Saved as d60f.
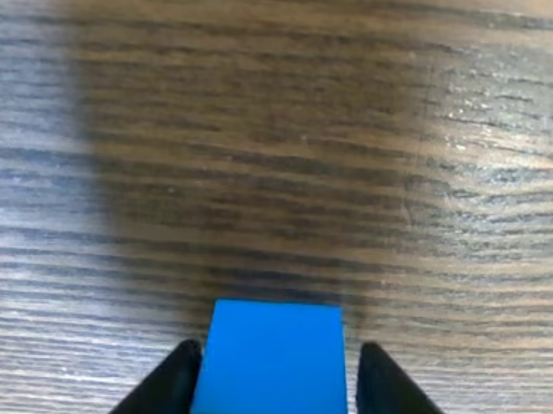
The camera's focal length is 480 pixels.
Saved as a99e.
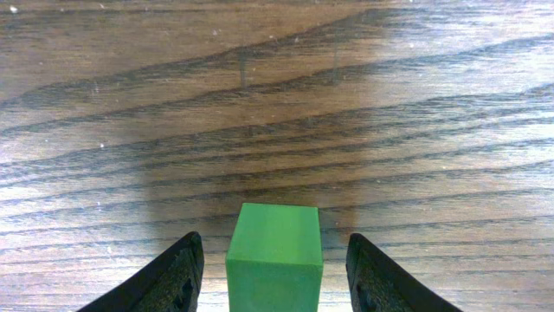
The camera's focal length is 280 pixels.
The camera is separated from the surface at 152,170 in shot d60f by 0.084 m.
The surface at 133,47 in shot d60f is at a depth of 0.074 m.
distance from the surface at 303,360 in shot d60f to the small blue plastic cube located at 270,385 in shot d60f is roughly 0.008 m
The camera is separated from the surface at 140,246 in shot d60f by 0.093 m.
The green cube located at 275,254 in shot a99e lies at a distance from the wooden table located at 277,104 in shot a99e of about 0.042 m.
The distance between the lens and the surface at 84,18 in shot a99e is 0.077 m.
